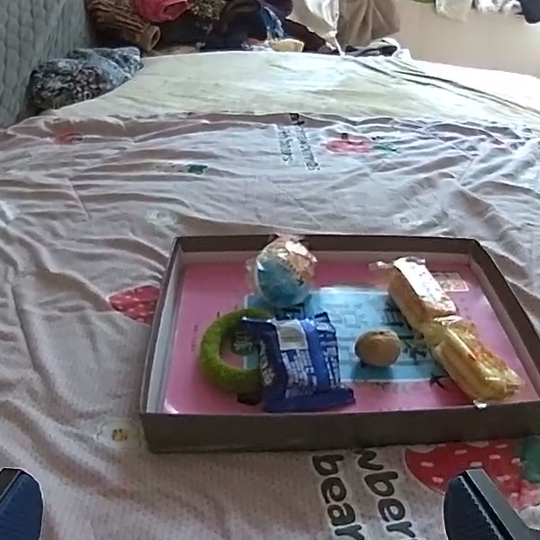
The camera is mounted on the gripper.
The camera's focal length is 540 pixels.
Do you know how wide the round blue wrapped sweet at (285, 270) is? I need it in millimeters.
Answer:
64 mm
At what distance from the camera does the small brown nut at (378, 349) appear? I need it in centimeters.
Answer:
39.9 cm
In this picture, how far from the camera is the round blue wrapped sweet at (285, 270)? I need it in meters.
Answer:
0.446 m
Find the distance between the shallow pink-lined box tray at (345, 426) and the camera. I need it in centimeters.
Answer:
34.8 cm
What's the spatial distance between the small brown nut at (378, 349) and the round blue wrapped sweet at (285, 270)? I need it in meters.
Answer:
0.103 m
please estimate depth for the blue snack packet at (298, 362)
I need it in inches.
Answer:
14.7 in
